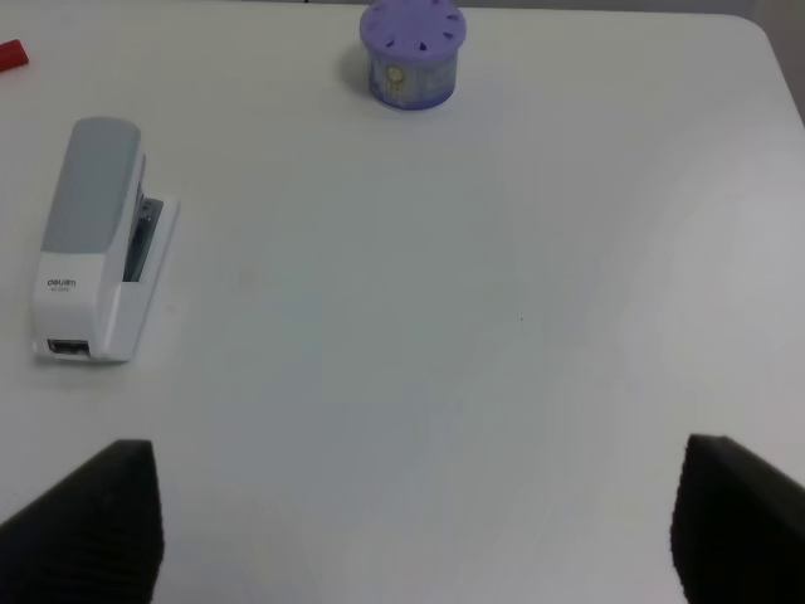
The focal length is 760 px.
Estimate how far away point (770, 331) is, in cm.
45.0
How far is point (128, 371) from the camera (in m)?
0.435
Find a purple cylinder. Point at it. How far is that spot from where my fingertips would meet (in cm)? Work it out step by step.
Where the fingertips would meet: pixel (429, 501), depth ≈ 12.0 cm
Purple cylinder: pixel (413, 53), depth ≈ 51.1 cm
Forward = object depth - fingertip depth = 51.1 - 12.0 = 39.1 cm
Right of the fingertips ≈ 0.4 cm
Down from the fingertips ≈ -20.0 cm
Distance = √(forward² + right² + down²) = √(39.1² + 0.4² + (-20.0)²) = 43.9 cm
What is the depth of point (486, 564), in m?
0.369
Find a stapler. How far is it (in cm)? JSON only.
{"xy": [96, 238], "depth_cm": 40.2}
